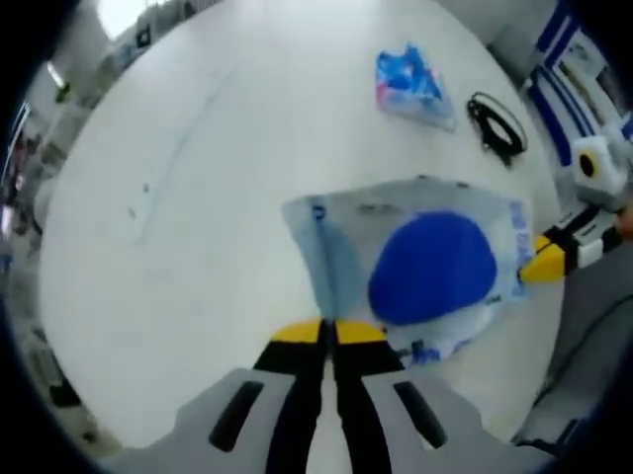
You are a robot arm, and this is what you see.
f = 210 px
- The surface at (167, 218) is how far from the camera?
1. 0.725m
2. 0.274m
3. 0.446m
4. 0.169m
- 4
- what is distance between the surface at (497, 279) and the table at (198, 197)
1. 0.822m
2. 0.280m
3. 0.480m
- 2
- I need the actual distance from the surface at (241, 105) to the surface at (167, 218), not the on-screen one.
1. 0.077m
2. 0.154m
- 2
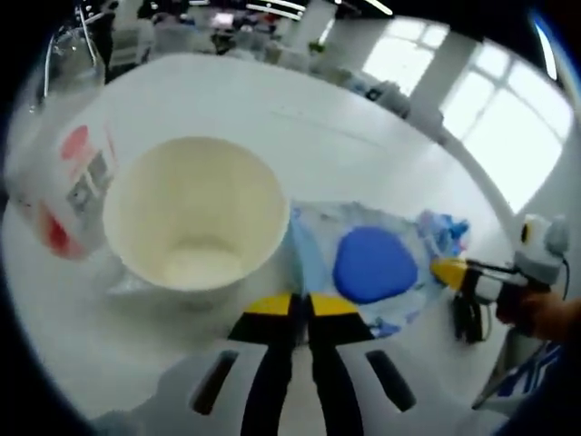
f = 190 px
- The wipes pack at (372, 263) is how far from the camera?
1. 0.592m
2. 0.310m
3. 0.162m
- 3
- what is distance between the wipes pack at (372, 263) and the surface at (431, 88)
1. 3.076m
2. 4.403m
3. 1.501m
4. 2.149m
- 1
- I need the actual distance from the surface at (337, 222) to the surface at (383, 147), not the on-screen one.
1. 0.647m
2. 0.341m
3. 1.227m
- 2
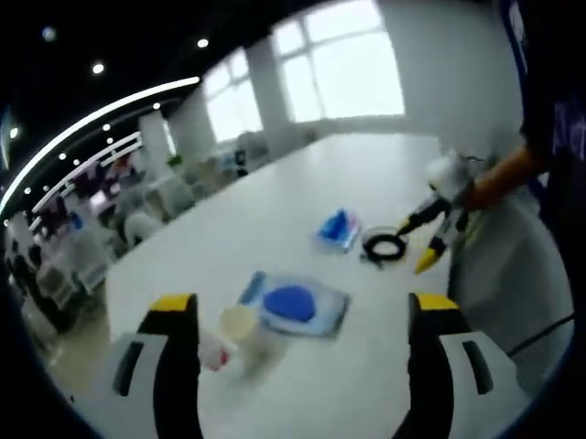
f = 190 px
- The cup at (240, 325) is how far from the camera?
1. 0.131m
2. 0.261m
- 2
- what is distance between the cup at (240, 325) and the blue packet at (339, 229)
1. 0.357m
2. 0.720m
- 1
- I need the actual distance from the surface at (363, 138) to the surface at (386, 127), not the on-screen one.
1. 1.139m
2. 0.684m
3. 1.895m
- 2
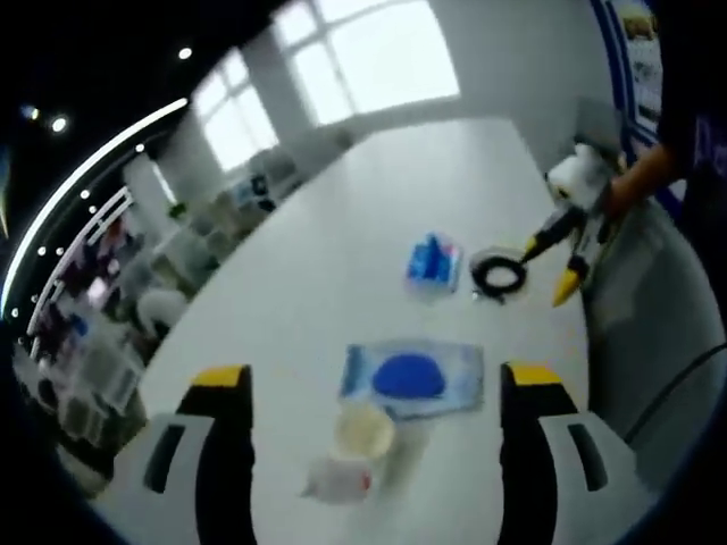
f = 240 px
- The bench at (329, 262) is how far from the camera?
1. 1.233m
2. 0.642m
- 2
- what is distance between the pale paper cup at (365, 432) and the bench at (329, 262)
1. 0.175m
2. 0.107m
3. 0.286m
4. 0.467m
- 4
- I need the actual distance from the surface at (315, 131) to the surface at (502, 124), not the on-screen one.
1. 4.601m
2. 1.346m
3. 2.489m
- 2
